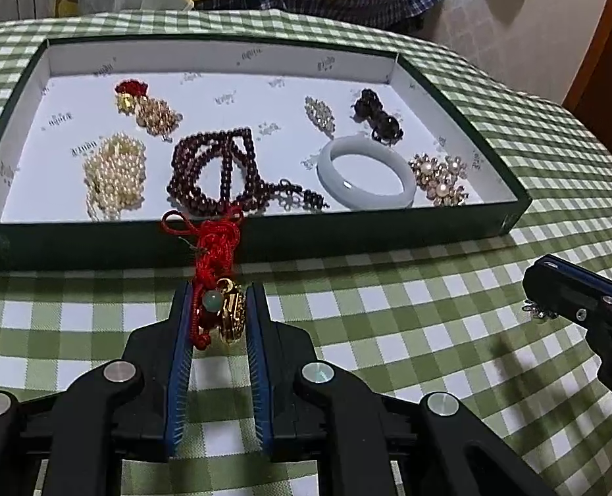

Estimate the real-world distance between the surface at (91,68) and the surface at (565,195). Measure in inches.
Approx. 18.1 inches.
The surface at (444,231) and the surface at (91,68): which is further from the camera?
The surface at (91,68).
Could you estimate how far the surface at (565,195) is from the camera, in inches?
Approx. 13.8 inches.
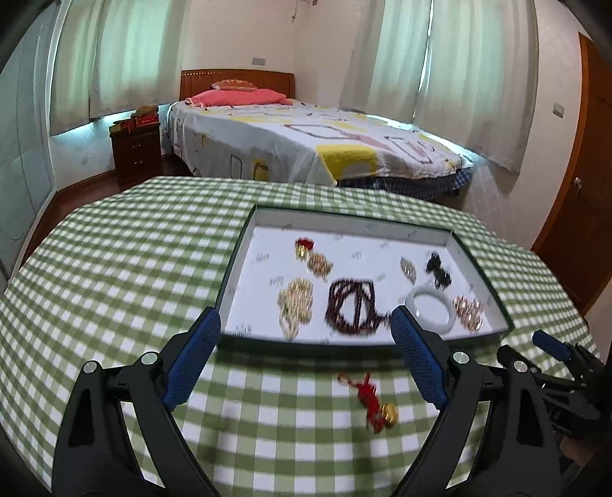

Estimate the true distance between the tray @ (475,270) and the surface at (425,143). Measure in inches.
Approx. 47.6 inches.
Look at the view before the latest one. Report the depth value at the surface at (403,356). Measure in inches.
Approx. 7.5 inches.
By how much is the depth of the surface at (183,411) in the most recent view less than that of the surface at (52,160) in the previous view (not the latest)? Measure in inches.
3.0 inches.
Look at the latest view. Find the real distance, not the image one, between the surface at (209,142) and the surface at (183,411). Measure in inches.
Approx. 43.6 inches.
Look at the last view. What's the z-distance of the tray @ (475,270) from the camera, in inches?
Approx. 11.2 inches.
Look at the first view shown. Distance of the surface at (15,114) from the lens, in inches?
Approx. 7.7 inches.
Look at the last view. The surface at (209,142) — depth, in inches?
Approx. 38.3 inches.
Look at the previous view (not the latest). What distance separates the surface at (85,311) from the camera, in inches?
Approx. 6.3 inches.
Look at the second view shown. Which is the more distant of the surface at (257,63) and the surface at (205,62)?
The surface at (257,63).
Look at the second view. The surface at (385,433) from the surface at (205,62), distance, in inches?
Approx. 109.2 inches.
